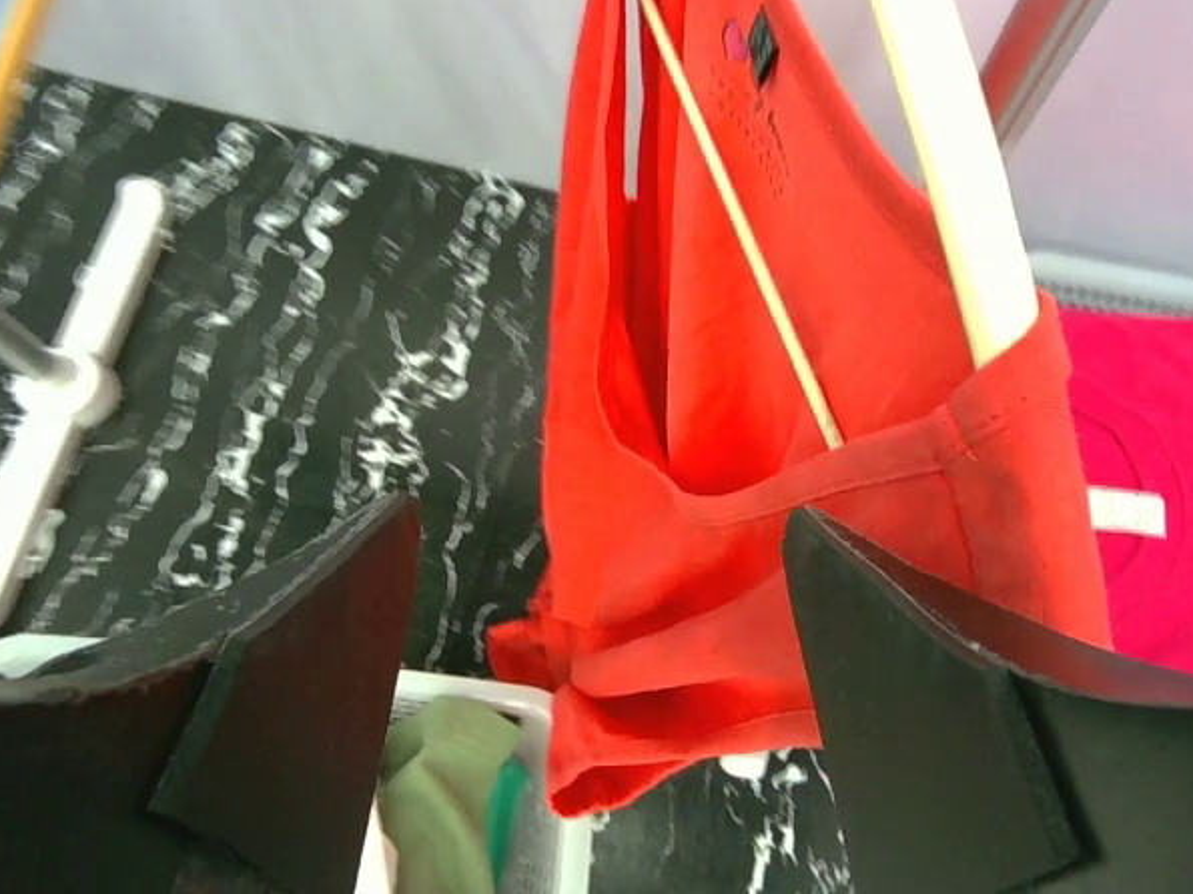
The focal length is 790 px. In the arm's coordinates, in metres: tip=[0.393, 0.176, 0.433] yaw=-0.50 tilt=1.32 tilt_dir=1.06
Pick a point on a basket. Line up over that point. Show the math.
Basket: at (550, 858)
Going straight down, the gripper lands at: (576, 685)
Error right in the picture ~ -0.012 m
Error up in the picture ~ -0.076 m
Picture right, in the arm's axes = (cos(yaw), sin(yaw)) = (cos(-0.50), sin(-0.50)) = (0.878, -0.479)
Picture up, in the arm's axes = (-sin(yaw), cos(yaw)) = (0.479, 0.878)
Move = error right * picture right + error up * picture up = -0.012 * (0.878, -0.479) + (-0.076) * (0.479, 0.878) = (-0.047, -0.061) m
Goal = tip + move = (0.393, 0.176) + (-0.047, -0.061) = (0.346, 0.115) m
Length of the move = sqrt((-0.047)**2 + (-0.061)**2) = 0.077 m
Lined up before moving (within 0.02 m)? 0.077 >= 0.02, so no
